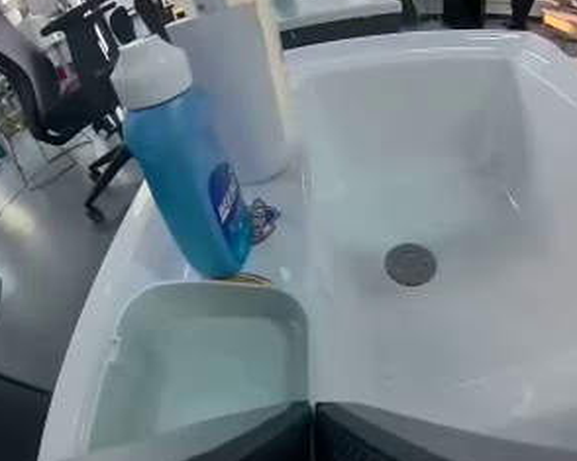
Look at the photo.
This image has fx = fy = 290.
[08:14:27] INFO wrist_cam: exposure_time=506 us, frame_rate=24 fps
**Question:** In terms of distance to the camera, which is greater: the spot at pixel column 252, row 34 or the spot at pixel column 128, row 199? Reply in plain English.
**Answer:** The spot at pixel column 128, row 199 is the farther one.

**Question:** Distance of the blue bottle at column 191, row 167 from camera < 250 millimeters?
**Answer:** yes

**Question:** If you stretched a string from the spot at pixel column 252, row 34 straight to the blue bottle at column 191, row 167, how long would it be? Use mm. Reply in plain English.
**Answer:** I get 101 millimeters.

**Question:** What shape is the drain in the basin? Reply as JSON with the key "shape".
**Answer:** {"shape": "round"}

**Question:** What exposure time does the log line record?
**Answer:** 506 us

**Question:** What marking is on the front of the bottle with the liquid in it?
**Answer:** A dark blue oval label with white lettering

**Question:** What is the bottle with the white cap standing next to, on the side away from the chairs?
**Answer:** It is standing next to a white paper-towel-like roll or cylinder, beside the sink basin.

